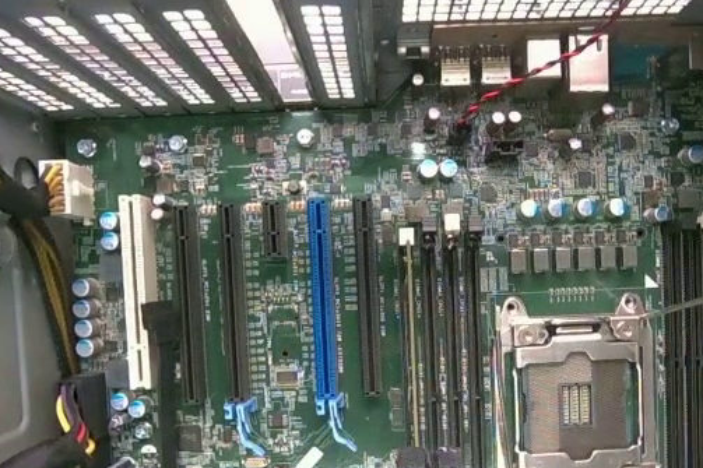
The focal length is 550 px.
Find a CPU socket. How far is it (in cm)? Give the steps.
Pixel: (580, 370)
Endpoints: (516, 404), (654, 398)
Size in pixels = √((654 - 516)² + (404 - 398)²) = 138 px
True size ≈ 6.7 cm
Depth = focal length · true size / size in pixels = 550 · 6.7 / 138 = 26.7 cm
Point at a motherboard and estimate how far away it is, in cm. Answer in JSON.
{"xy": [320, 291], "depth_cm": 25.0}
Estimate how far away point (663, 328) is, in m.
0.26
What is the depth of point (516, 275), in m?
0.26
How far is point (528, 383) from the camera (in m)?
0.26
